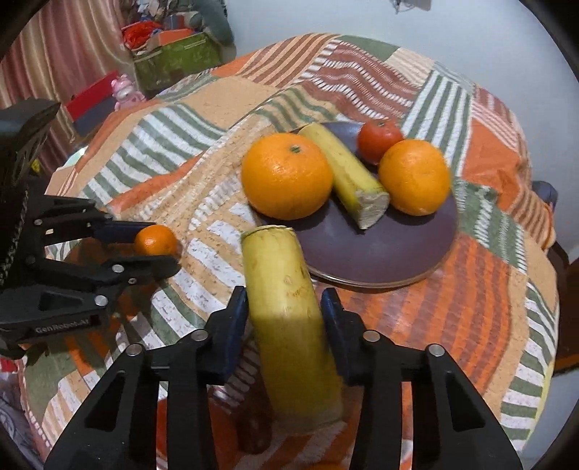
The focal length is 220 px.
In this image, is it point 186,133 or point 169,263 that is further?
point 186,133

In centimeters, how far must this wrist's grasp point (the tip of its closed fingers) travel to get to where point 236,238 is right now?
6.2

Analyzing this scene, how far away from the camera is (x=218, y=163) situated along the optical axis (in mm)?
204

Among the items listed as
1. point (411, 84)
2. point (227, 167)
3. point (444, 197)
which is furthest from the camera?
point (411, 84)

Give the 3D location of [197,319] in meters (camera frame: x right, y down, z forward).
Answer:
(-0.054, 0.050, 0.129)

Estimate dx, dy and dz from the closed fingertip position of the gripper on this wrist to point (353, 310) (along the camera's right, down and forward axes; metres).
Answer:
(0.044, 0.008, 0.003)

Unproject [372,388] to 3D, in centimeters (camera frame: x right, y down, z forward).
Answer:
(2.6, 4.4, 5.1)

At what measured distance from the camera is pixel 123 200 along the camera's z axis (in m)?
0.180

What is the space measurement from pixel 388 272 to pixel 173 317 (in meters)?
0.148

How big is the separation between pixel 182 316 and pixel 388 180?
0.586ft

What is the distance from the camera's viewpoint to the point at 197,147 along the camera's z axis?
246 millimetres

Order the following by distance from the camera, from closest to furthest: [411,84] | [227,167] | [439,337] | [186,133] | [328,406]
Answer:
[328,406] → [439,337] → [227,167] → [186,133] → [411,84]

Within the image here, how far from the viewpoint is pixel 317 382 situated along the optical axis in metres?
0.086

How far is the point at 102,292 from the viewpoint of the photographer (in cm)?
8.9

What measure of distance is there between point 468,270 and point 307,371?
0.508 feet

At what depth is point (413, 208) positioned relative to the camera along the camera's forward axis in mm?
152

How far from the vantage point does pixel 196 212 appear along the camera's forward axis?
17.3cm

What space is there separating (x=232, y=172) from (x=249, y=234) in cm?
9.6

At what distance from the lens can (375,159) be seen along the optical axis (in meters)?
0.190

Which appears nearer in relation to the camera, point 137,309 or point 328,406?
point 328,406

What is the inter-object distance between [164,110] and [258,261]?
28.8 cm

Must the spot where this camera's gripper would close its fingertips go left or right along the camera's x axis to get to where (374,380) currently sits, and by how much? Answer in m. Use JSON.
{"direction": "right", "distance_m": 0.027}

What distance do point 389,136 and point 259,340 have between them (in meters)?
0.191

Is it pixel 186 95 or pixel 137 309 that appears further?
pixel 186 95

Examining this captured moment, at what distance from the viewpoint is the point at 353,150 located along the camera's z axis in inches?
8.21

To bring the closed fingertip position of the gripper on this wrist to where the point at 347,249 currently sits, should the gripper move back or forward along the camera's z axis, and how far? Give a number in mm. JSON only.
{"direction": "forward", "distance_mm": 29}

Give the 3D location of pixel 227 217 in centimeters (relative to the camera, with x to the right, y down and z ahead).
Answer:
(-4.4, -1.8, 17.4)
